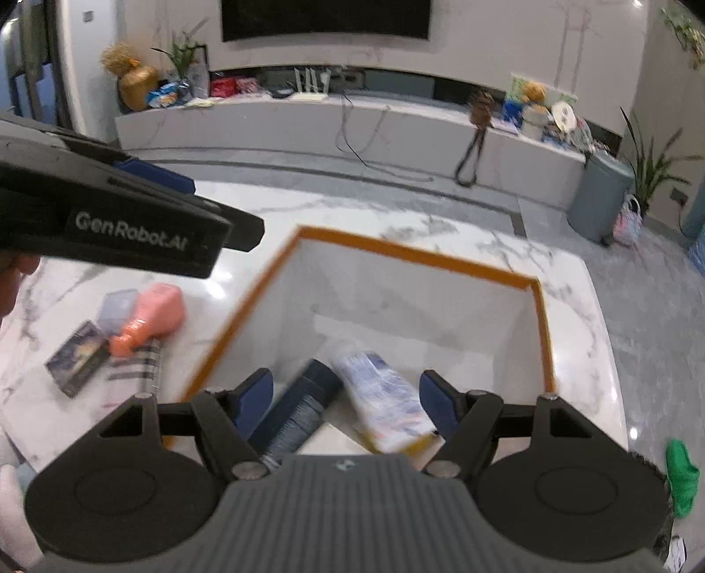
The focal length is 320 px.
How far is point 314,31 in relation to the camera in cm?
107.0

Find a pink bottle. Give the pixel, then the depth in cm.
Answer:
(150, 318), 28.2 cm

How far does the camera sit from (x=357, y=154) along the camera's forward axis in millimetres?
1376

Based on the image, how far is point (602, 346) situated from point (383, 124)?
127.4 cm

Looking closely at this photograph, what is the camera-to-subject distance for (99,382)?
25.1 centimetres

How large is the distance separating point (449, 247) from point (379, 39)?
4.427ft

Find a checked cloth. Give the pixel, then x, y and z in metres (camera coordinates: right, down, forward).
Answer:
[135,367], at (-0.197, 0.068, 0.256)

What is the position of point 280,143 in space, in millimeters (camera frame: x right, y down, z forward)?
(-283, -748, 1397)

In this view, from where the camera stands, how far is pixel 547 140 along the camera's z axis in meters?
1.13

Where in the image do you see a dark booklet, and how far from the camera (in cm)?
(78, 358), 25.0 cm

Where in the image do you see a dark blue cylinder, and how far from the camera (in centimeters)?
(296, 412), 22.2 centimeters

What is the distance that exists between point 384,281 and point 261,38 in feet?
5.26

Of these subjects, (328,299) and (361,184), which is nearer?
(328,299)

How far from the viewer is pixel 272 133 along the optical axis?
53.80 inches

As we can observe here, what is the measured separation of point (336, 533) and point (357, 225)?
14.46 inches

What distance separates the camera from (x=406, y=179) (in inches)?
52.20

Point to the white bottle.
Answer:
[382,402]

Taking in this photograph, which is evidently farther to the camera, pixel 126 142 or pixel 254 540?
pixel 126 142

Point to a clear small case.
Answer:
[116, 310]

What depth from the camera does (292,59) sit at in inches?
48.36

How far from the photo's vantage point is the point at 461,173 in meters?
1.32

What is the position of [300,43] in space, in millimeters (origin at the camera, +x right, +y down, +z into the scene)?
(-182, -1216, 1156)
